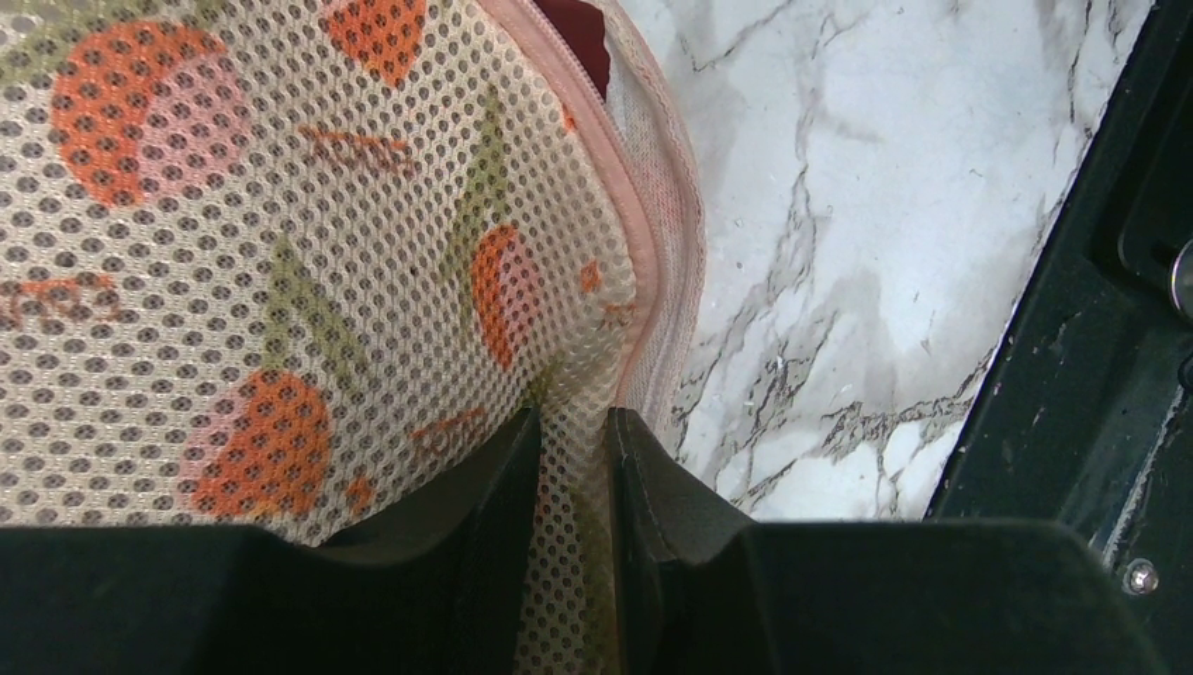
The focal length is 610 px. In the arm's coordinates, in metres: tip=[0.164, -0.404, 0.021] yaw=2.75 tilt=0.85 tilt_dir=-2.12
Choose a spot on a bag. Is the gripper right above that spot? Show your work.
Bag: at (353, 238)
Where the gripper would land: (572, 421)
Error right in the picture: about -0.046 m
Error up in the picture: about 0.040 m
Picture right, in the arm's axes = (cos(yaw), sin(yaw)) = (cos(2.75), sin(2.75)) = (-0.924, 0.382)
Picture up, in the arm's axes = (-sin(yaw), cos(yaw)) = (-0.382, -0.924)
Move = error right * picture right + error up * picture up = -0.046 * (-0.924, 0.382) + 0.040 * (-0.382, -0.924) = (0.027, -0.055) m
Goal = tip + move = (0.164, -0.404) + (0.027, -0.055) = (0.191, -0.459) m
Length of the move = sqrt(0.027^2 + (-0.055)^2) = 0.061 m
Lined up (within 0.02 m)? 0.061 >= 0.02, so no
